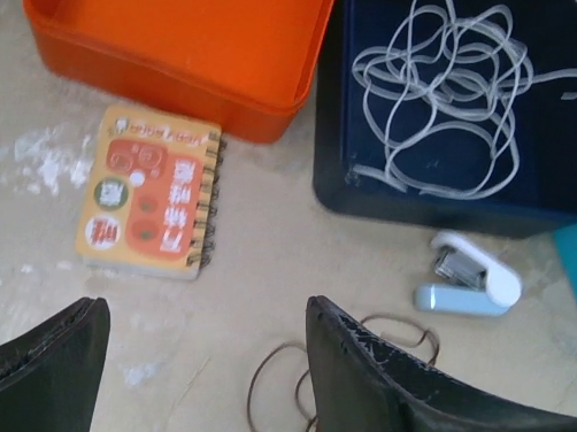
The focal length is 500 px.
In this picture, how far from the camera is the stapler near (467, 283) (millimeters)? ~339 mm
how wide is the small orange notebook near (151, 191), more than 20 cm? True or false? false
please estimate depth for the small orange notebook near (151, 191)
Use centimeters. ~32.3 cm
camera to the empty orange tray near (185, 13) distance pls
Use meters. ~0.369 m
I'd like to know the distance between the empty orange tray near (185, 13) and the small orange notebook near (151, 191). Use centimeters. ~14.5 cm
